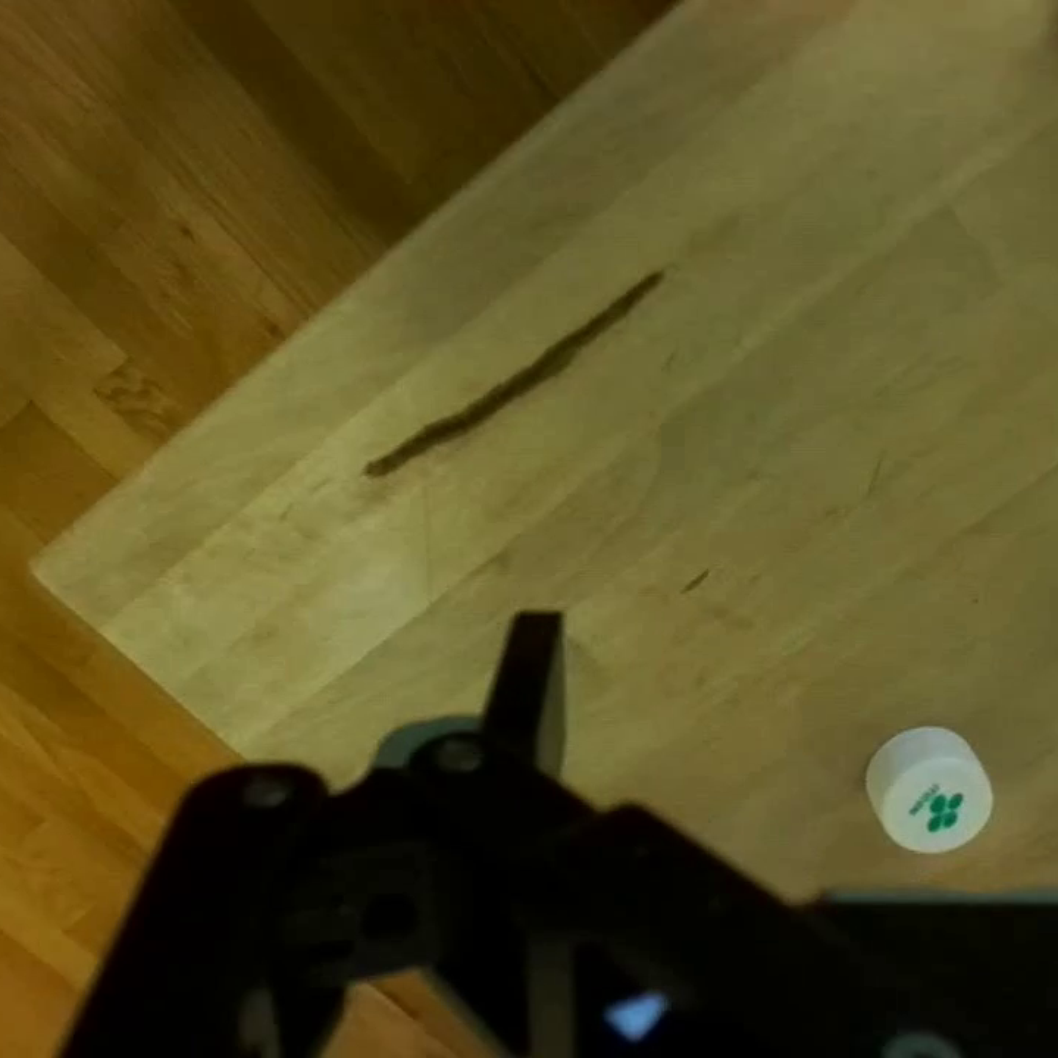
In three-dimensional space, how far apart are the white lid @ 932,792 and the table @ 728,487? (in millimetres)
The table @ 728,487 lies at a distance from the white lid @ 932,792 of about 96mm.
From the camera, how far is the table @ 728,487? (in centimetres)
The table @ 728,487 lies at roughly 25.9cm from the camera.
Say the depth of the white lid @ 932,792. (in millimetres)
The z-distance from the camera to the white lid @ 932,792 is 277mm.
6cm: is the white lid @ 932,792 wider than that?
nope
